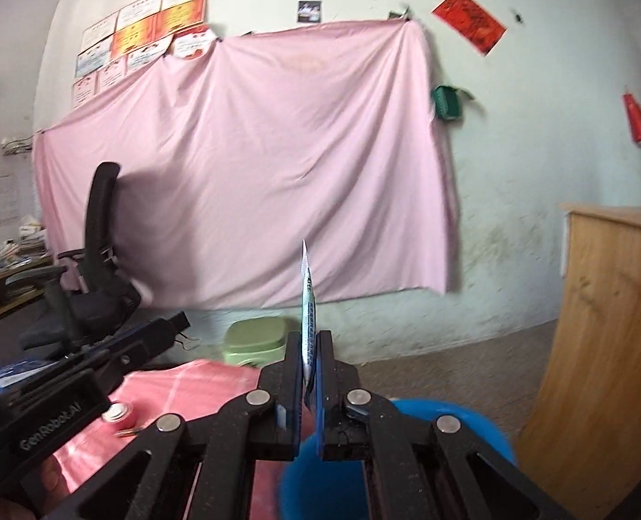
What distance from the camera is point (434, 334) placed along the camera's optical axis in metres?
1.21

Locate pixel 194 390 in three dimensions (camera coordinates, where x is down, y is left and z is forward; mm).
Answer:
(189, 182, 359)

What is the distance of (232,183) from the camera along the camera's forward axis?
102.4cm

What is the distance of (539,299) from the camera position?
1.18m

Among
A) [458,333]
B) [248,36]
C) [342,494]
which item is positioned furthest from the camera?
[458,333]

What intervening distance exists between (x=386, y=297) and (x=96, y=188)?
3.773 feet

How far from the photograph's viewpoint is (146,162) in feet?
3.23

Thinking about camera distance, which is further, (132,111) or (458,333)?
(458,333)

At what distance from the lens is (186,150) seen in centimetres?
99.3

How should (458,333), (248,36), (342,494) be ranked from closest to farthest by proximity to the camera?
(342,494) → (248,36) → (458,333)

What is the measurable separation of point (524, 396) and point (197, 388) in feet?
3.64

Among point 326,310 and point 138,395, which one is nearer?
point 138,395

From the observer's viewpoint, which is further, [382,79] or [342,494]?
[382,79]

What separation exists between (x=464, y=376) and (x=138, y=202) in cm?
154.0

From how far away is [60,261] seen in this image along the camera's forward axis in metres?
0.95

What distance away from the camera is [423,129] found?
94.0 centimetres

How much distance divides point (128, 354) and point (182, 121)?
3.739ft

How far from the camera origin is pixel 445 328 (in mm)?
1202

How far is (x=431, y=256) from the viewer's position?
1.06 metres

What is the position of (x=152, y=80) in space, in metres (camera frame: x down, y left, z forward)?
(-0.791, 0.710, 0.907)

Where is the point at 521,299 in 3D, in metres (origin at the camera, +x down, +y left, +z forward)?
(0.189, -1.013, 1.181)

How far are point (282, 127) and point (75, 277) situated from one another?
3.972 feet

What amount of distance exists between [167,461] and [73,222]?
4.983ft
